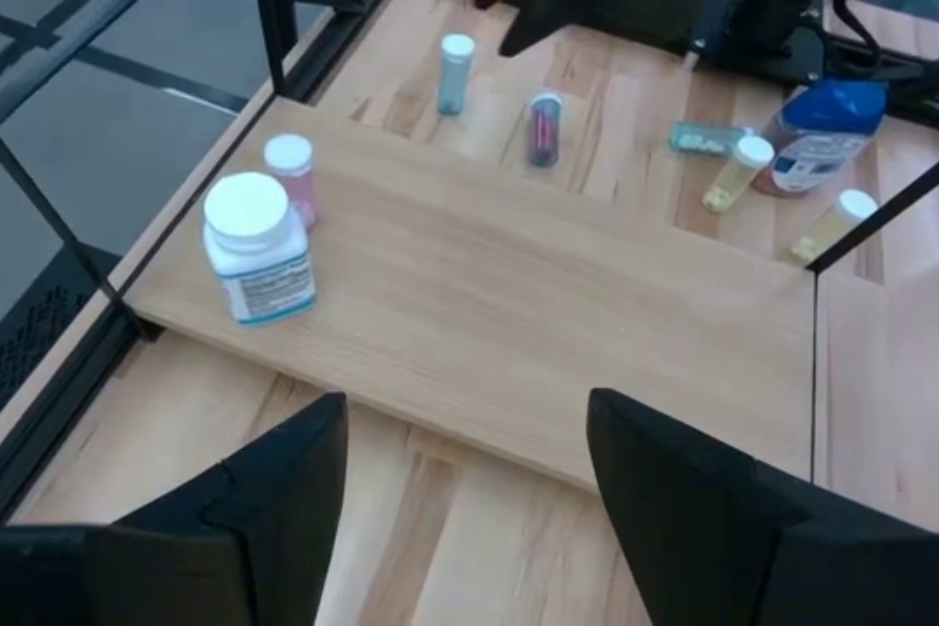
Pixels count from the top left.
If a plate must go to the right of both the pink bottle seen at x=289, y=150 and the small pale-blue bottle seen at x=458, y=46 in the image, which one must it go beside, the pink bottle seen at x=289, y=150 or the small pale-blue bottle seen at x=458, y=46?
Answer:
The small pale-blue bottle.
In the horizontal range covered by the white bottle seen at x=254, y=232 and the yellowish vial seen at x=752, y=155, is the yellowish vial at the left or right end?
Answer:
Right.
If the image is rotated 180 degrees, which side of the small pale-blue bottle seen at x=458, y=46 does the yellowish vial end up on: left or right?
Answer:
Left.
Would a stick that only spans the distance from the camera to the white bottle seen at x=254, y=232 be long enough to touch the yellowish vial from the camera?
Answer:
No.
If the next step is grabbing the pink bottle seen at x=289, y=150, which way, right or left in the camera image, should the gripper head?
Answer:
Left.
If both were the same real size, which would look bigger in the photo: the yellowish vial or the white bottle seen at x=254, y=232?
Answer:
The white bottle.
